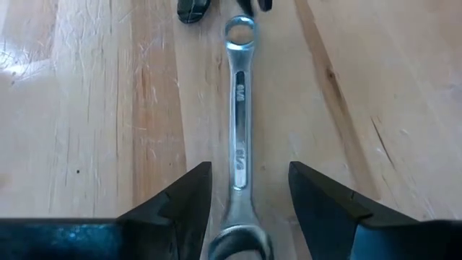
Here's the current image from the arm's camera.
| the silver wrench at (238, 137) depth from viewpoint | 12 cm |
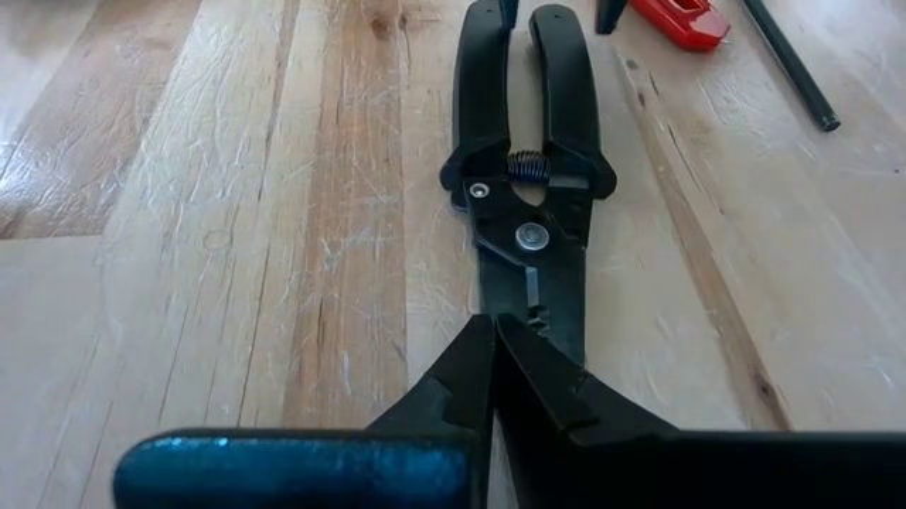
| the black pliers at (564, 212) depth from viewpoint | 14 cm |
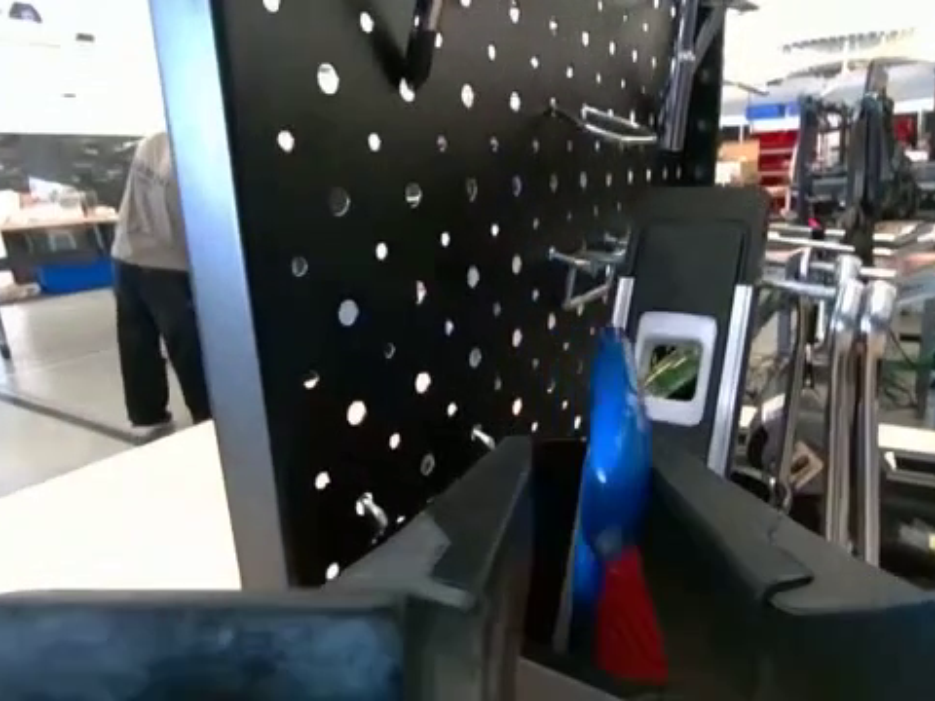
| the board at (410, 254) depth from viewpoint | 16 cm |
